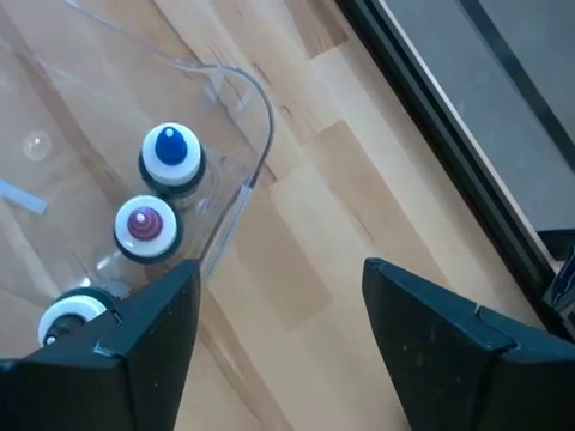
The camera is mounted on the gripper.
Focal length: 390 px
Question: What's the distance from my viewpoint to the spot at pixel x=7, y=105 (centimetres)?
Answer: The camera is 24.8 centimetres from the spot at pixel x=7, y=105.

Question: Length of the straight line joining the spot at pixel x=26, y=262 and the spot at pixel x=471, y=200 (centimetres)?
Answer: Best guess: 33.5 centimetres.

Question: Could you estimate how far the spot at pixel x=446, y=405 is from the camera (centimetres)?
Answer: 7.3 centimetres or so.

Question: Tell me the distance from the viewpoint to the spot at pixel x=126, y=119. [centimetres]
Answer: 26.9 centimetres or so.

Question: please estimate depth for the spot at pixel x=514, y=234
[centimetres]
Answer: The depth is 32.2 centimetres.

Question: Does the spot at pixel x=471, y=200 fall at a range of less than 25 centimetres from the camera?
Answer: No.

